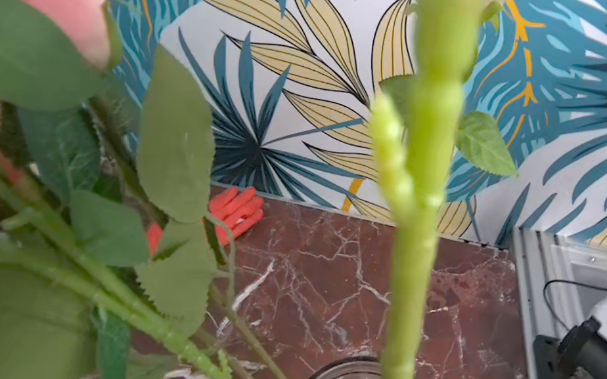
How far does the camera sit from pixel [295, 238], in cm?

~70.1 cm

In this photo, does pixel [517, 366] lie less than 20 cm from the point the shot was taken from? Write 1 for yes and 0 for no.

0

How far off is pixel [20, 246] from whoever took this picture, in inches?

~6.5 in

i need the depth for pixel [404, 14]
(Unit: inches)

~23.3 in

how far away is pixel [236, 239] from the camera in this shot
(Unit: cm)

~69.4 cm

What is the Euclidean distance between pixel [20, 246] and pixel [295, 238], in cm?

~54.4 cm

